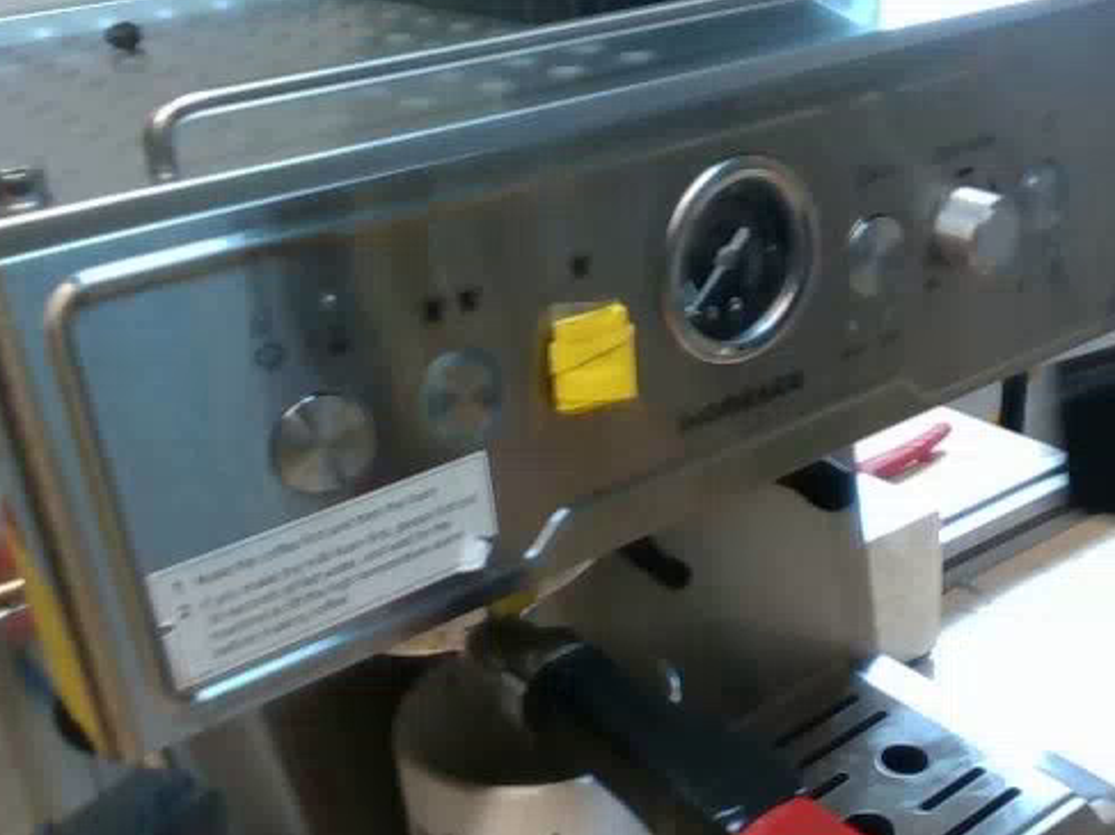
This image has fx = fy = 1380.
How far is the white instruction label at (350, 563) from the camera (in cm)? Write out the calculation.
Real span ≈ 6.9 cm
Edge pixels: (160, 634), (495, 510)
Span in the image = √((495 - 160)² + (634 - 510)²) = 357 px
Distance from the camera = focal length × real span / span in the image = 1380 × 6.9 / 357 = 26.7 cm
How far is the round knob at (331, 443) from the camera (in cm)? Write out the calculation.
Real span ≈ 1.9 cm
Edge pixels: (271, 443), (374, 443)
Span in the image = 374 - 271 = 103 px
Distance from the camera = focal length × real span / span in the image = 1380 × 1.9 / 103 = 25.5 cm
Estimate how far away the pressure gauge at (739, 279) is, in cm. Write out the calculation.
Real span ≈ 4.3 cm
Edge pixels: (734, 359), (747, 158)
Span in the image = √((747 - 734)² + (359 - 158)²) = 201 px
Distance from the camera = focal length × real span / span in the image = 1380 × 4.3 / 201 = 29.5 cm
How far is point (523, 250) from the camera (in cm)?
26.6
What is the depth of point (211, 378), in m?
0.23
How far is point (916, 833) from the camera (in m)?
0.46
